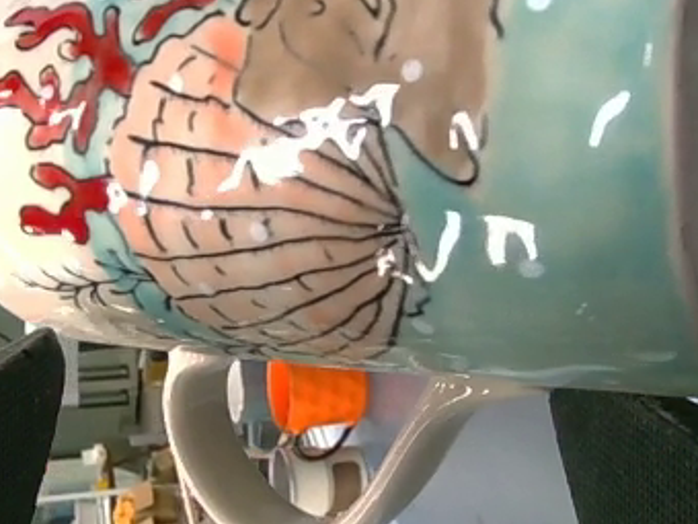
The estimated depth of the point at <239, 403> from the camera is 86.8 cm.
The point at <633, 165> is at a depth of 7.3 cm.
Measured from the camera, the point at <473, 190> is 8.2 cm away.
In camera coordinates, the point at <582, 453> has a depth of 13.6 cm.
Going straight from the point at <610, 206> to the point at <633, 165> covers 0.4 cm.
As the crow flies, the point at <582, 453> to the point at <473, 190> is 7.2 cm.
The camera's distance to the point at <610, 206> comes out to 7.5 cm.
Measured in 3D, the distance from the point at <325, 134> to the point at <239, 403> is 80.6 cm.
